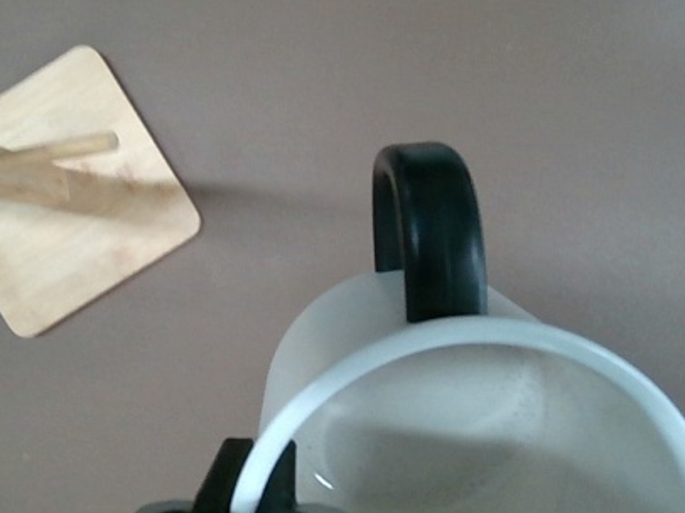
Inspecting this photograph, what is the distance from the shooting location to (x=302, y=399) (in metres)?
0.120

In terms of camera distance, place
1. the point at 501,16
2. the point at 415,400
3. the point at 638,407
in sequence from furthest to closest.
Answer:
the point at 501,16 → the point at 415,400 → the point at 638,407

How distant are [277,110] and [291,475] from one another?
374 mm

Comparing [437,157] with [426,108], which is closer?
[437,157]

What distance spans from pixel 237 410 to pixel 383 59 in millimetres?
281

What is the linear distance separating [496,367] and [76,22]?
424mm

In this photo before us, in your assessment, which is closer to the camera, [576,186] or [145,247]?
[145,247]

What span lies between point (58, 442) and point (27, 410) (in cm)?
3.3

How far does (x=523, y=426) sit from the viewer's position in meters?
0.188

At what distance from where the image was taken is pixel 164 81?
18.63 inches

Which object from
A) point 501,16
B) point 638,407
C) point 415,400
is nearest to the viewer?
point 638,407

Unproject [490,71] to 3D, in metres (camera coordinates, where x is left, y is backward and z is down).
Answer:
(-0.108, -0.491, -0.137)

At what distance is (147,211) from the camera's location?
0.464 meters

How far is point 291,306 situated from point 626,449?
0.342m

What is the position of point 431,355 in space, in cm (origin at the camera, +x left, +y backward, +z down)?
(-2.4, -17.9, 2.7)

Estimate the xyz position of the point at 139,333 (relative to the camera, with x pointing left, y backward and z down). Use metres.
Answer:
(0.151, -0.474, 0.057)

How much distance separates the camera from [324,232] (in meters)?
0.483

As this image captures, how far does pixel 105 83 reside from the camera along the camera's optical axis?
0.463 m

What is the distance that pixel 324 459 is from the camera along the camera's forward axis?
0.192 meters

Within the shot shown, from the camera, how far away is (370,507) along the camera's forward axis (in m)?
0.193

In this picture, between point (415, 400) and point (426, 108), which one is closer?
point (415, 400)

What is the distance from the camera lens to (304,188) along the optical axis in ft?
1.581

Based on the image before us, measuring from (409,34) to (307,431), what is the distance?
14.61 inches
